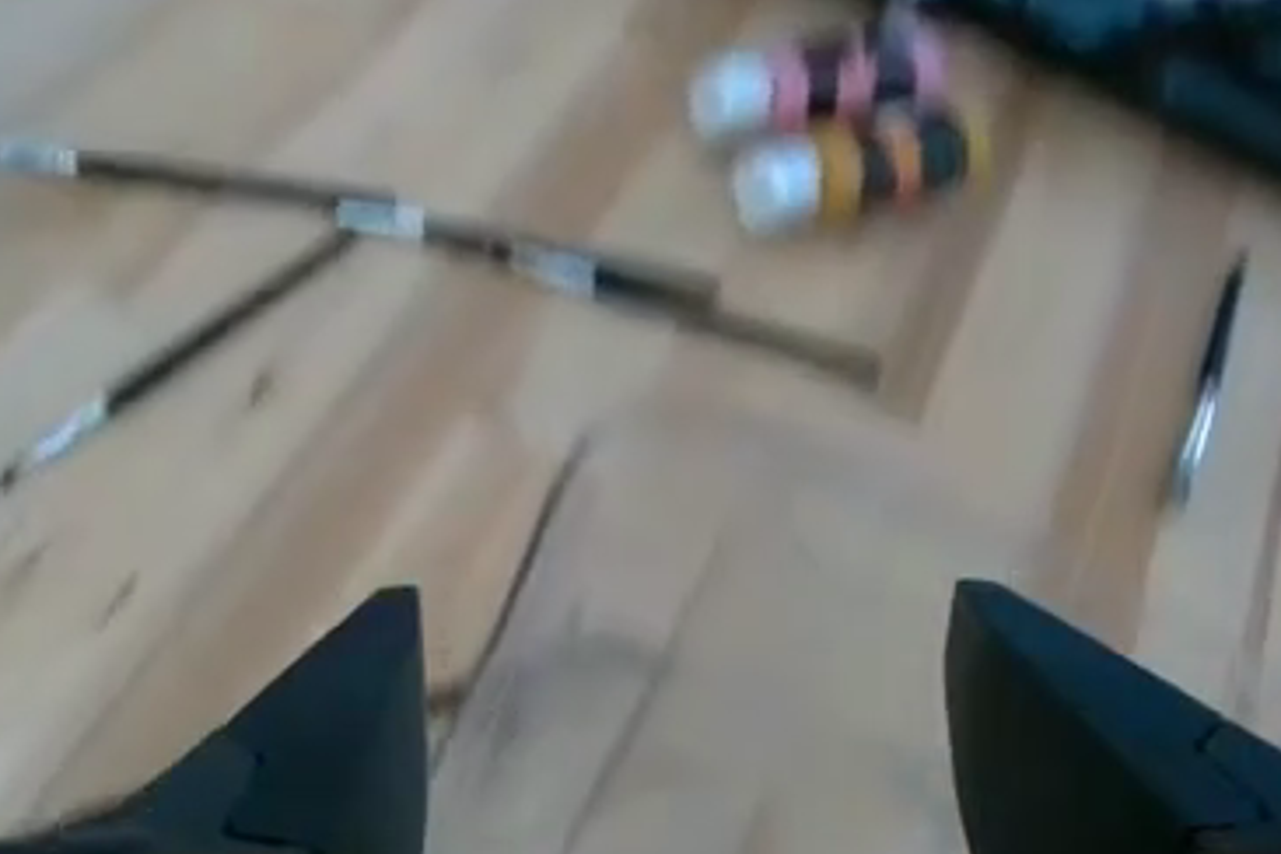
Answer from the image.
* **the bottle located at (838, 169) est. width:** 32mm
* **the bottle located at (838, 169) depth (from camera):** 405mm
